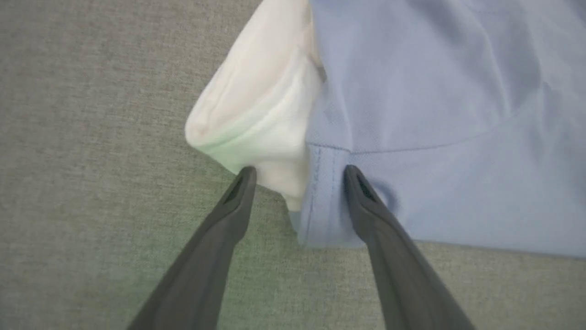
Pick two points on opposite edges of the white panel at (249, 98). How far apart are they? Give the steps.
Actual span ≈ 5.2 cm
Edge pixels: (202, 92), (311, 107)
Span in the image = √((311 - 202)² + (107 - 92)²) = 110 px
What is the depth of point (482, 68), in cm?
12.3
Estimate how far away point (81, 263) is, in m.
0.095
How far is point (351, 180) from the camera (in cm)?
9.3
